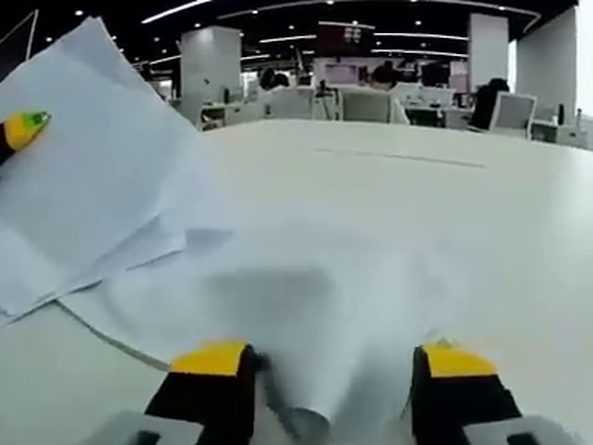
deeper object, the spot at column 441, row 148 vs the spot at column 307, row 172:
The spot at column 441, row 148.
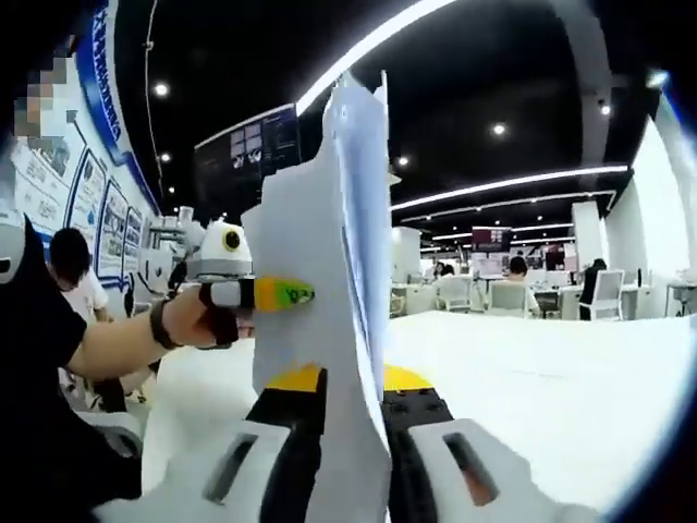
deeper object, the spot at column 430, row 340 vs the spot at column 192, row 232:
The spot at column 430, row 340.
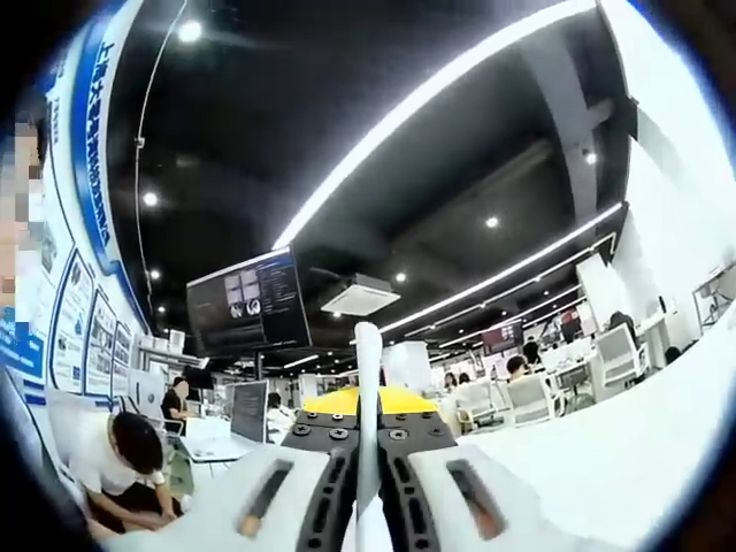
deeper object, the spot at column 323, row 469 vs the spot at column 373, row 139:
The spot at column 373, row 139.
